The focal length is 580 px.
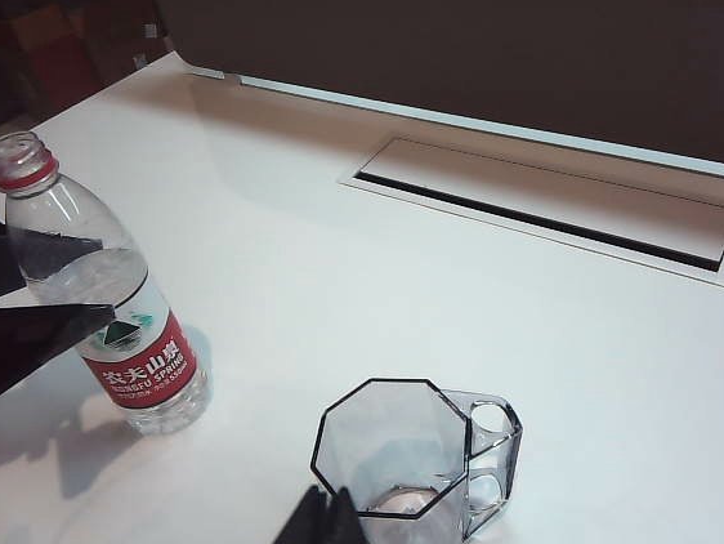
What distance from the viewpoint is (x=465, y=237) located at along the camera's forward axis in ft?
1.85

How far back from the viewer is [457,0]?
603mm

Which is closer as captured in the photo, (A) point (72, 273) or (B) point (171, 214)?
(A) point (72, 273)

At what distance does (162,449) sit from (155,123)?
0.55 meters

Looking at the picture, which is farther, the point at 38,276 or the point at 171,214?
the point at 171,214

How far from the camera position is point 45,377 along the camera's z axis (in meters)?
0.50

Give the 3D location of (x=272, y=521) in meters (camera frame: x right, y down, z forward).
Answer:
(-0.057, 0.160, 0.377)

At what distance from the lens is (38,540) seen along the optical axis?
1.286 ft

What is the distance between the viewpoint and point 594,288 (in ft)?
1.61

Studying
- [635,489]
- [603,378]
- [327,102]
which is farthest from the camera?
[327,102]

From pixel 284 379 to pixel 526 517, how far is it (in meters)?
0.21

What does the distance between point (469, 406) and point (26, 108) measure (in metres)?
2.73

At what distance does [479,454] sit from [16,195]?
27.1 cm

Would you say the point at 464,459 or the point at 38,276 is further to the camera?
the point at 38,276

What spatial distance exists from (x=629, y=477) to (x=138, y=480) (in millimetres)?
330

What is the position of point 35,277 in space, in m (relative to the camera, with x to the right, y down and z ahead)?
(-0.180, 0.003, 0.333)

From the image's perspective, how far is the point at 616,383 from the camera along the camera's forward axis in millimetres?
416

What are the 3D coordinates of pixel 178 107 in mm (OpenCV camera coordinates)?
(-266, -238, 872)

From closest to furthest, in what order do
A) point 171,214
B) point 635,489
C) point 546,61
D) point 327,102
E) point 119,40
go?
point 635,489
point 546,61
point 171,214
point 327,102
point 119,40

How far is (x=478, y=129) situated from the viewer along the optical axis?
70.8 centimetres

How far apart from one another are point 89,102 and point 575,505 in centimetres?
89.5

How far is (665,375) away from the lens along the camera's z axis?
1.364ft

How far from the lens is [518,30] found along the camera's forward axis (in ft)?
1.93
